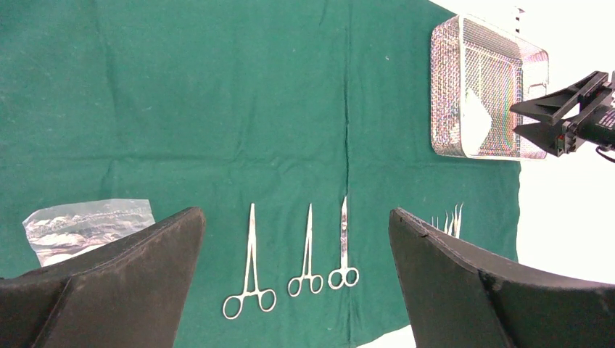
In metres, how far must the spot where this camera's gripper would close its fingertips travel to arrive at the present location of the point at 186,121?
0.247

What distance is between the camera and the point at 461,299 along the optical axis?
0.079 m

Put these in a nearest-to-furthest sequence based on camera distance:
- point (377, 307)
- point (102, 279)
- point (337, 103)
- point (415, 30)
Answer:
1. point (102, 279)
2. point (337, 103)
3. point (377, 307)
4. point (415, 30)

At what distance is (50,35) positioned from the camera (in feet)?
0.923

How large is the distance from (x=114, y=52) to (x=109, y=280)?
1.010ft

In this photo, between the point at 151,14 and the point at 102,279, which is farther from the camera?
the point at 151,14

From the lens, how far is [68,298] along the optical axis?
2.58 inches

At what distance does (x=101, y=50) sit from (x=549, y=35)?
3.091 ft

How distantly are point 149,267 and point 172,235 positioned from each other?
0.018m

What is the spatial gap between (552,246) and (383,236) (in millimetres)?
536

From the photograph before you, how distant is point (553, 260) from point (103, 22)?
0.981 metres

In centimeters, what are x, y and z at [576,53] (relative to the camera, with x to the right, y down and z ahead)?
(62.5, -28.8, 71.5)

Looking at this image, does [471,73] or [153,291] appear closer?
[153,291]

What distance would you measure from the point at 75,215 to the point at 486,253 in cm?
32.9

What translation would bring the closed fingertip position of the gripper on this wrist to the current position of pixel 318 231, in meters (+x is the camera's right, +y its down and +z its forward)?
(0.023, 0.059, 0.294)

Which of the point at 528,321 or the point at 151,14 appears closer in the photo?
the point at 528,321

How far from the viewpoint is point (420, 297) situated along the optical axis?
0.351 ft

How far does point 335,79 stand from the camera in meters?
0.455

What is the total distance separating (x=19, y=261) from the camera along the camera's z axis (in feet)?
0.894

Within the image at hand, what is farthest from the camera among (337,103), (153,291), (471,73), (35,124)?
(471,73)

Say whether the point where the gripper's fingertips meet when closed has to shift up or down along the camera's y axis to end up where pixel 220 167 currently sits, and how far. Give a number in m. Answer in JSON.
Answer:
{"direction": "up", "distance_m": 0.029}

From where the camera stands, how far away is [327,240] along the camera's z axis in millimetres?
452

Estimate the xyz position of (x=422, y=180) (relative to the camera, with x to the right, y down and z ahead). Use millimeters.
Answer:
(210, 5, 562)

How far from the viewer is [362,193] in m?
0.487

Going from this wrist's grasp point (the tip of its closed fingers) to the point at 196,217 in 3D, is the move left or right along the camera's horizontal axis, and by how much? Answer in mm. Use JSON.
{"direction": "left", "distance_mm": 44}

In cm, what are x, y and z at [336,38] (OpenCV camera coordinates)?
(4.5, -20.3, 45.5)

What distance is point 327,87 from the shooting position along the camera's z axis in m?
0.448
